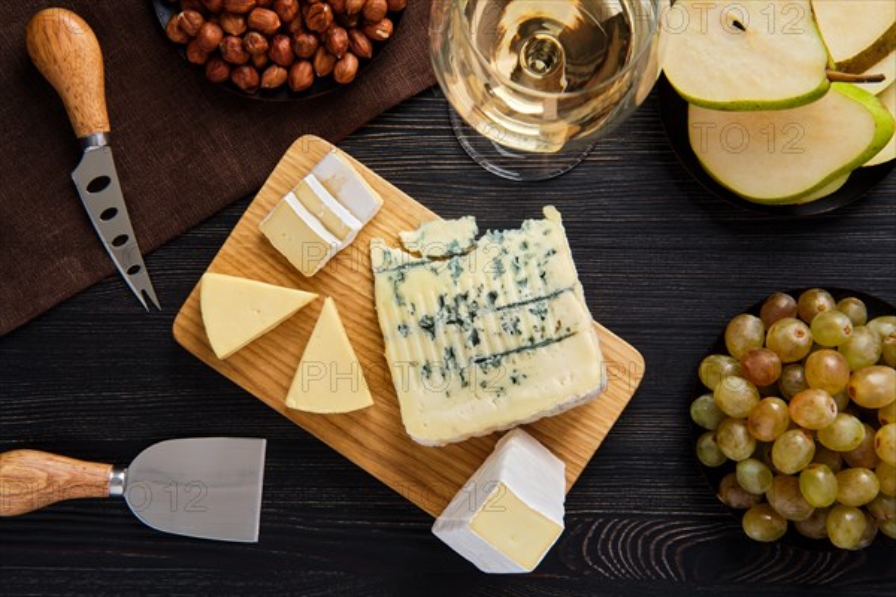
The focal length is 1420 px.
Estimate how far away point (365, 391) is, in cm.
73.2
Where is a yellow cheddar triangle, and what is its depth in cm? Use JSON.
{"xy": [244, 309], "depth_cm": 73.2}
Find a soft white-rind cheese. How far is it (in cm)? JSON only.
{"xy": [508, 508], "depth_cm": 69.3}
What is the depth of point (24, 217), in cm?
75.4
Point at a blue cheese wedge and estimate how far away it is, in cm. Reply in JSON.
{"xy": [487, 333], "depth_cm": 72.9}
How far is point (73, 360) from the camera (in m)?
0.773
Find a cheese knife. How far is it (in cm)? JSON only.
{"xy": [93, 129], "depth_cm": 73.2}
